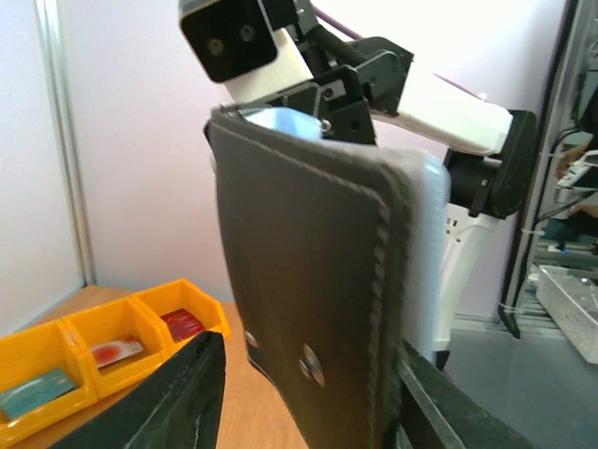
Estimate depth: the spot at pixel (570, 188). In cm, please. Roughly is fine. 69 cm
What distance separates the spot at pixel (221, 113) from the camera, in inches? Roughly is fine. 4 in
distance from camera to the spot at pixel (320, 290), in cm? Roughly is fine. 9 cm
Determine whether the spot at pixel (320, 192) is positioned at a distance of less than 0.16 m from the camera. yes
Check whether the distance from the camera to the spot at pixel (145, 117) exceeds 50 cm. yes
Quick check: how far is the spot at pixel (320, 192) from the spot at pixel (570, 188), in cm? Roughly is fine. 80 cm
